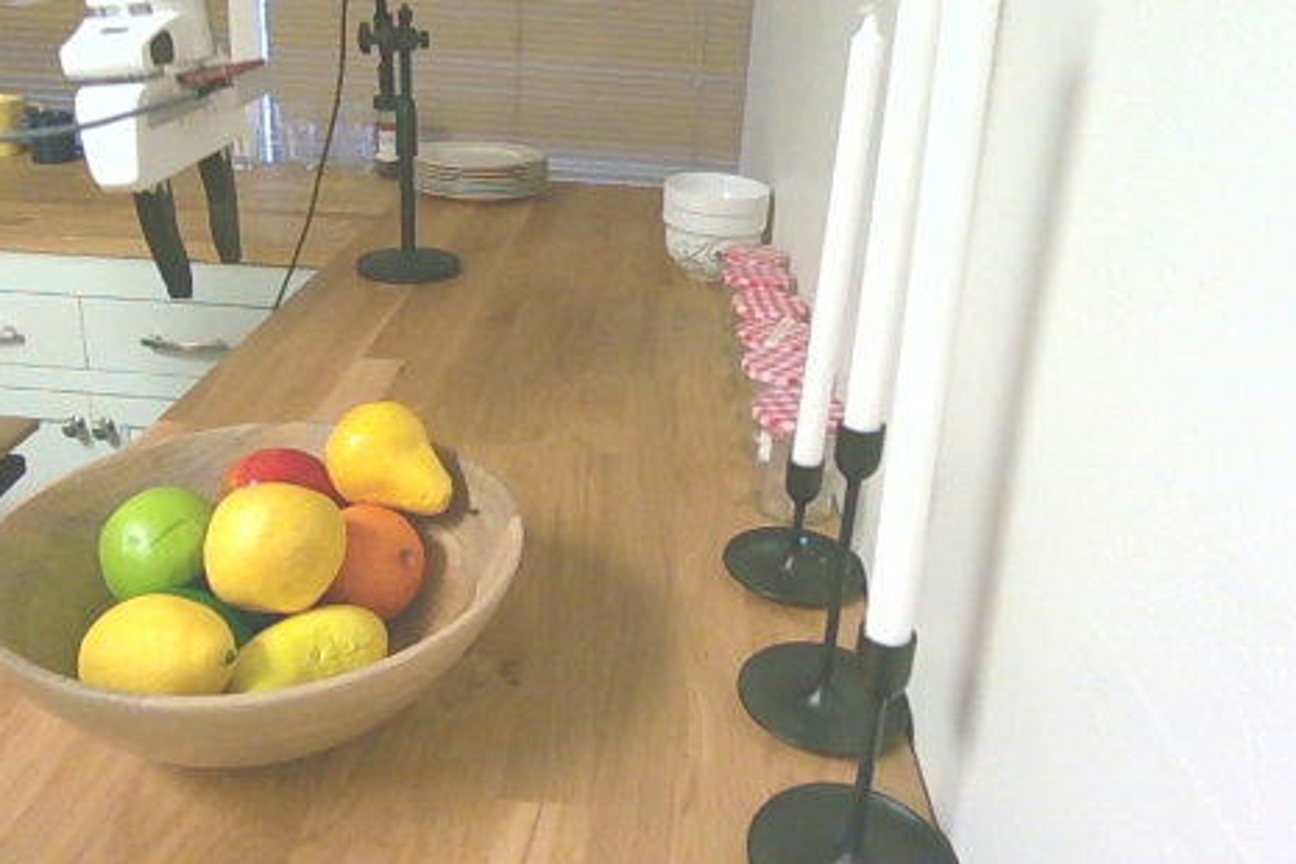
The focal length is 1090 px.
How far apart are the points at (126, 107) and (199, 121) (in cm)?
10.3
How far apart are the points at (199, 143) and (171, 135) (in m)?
0.04
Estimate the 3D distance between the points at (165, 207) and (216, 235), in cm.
11.1
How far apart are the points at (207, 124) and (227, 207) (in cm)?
7.7
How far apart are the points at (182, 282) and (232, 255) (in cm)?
8.9
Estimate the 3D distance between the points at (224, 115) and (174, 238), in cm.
12.5
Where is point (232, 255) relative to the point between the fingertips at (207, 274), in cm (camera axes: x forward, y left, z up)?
3.5, -0.9, 1.8
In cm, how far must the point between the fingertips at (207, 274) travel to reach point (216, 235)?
4.6
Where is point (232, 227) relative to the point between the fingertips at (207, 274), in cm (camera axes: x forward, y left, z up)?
2.6, -1.2, 4.0
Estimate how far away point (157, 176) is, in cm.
79.0
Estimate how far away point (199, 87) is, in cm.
84.6
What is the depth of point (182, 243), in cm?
82.2
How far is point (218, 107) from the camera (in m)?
0.87
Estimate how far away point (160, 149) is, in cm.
78.1
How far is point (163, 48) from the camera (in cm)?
76.2
